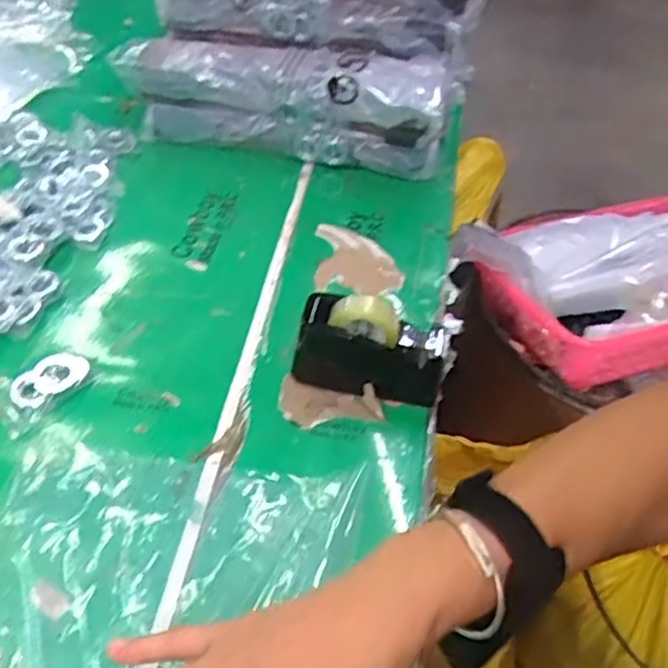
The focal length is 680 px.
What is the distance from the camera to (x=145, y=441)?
1.616ft

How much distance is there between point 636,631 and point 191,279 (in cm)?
66.8

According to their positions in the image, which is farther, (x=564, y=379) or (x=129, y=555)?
(x=564, y=379)

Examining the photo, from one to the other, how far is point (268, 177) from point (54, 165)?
210mm

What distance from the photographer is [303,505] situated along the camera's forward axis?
448mm

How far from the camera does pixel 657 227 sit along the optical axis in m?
0.824

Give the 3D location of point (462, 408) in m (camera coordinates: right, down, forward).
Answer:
(0.160, 0.092, 0.846)

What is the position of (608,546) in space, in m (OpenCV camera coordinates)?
(0.140, 0.108, 0.347)

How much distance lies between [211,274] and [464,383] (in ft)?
1.224

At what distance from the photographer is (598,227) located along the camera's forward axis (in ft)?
2.748

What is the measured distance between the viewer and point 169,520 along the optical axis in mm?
449

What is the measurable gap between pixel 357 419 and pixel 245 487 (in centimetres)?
10.0

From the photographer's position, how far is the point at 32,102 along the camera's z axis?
0.735 metres

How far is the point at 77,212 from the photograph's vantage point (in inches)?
24.50

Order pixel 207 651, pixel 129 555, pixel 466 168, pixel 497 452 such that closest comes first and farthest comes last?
pixel 207 651, pixel 129 555, pixel 497 452, pixel 466 168

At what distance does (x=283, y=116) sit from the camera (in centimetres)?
67.4

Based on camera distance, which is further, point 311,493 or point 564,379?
point 564,379

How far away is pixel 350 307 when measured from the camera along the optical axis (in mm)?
502

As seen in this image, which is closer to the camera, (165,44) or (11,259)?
(11,259)

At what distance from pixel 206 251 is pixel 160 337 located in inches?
4.11

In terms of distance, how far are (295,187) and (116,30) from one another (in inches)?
15.05

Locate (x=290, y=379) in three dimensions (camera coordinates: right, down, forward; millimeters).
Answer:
(-34, 36, 539)

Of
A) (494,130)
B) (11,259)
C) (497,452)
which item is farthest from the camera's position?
(494,130)
